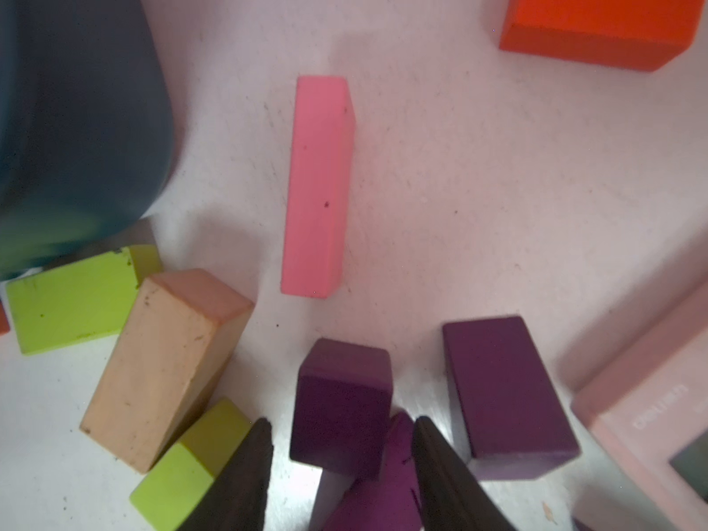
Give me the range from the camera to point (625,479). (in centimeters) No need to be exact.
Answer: Somewhere near 11 cm.
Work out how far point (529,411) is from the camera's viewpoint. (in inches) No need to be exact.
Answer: About 4 in.
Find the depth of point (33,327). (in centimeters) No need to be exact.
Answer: It's roughly 12 cm from the lens.
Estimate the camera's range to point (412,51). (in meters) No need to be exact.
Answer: 0.11 m or so.
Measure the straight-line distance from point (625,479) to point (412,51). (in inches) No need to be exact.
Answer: About 7 in apart.
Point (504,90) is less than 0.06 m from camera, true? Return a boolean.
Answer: false
